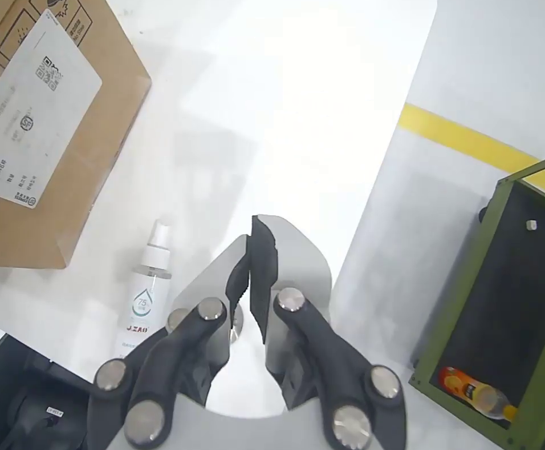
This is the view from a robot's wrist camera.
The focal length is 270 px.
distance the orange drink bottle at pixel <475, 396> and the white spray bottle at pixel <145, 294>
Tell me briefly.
Just about 76.5 cm.
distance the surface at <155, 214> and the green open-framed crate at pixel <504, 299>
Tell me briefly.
Just about 91.8 cm.
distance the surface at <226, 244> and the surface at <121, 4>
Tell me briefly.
Just about 34.2 cm.
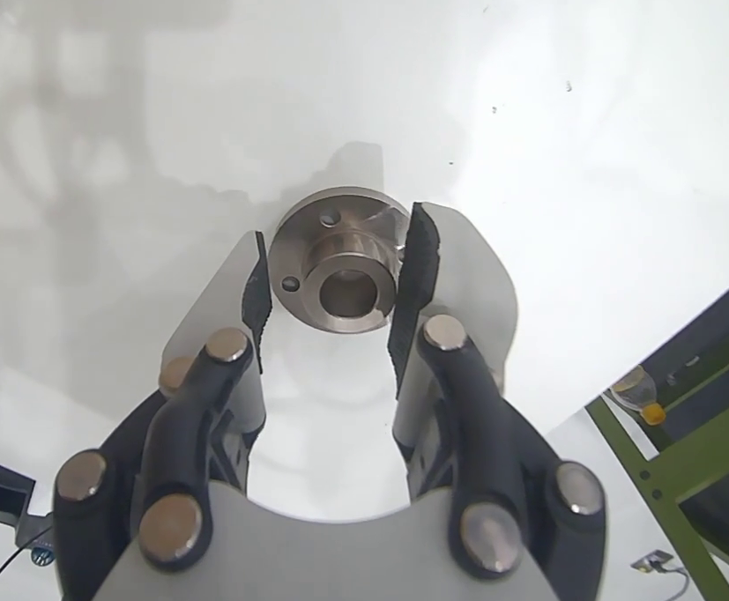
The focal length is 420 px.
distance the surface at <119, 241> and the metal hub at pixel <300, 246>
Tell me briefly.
Just about 6.9 cm.
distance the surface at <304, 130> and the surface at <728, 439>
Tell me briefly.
Just about 61.4 cm.
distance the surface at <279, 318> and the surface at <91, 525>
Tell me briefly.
Just about 10.7 cm.
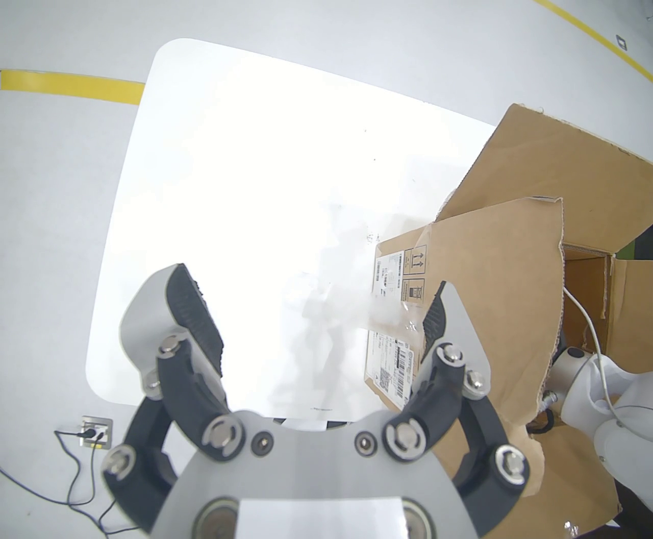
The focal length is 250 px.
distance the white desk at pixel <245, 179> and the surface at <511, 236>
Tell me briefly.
Just about 36.0 cm.
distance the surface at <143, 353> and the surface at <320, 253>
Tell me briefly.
Just about 33.5 cm.
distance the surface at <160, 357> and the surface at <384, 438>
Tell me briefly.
Just about 7.7 cm.
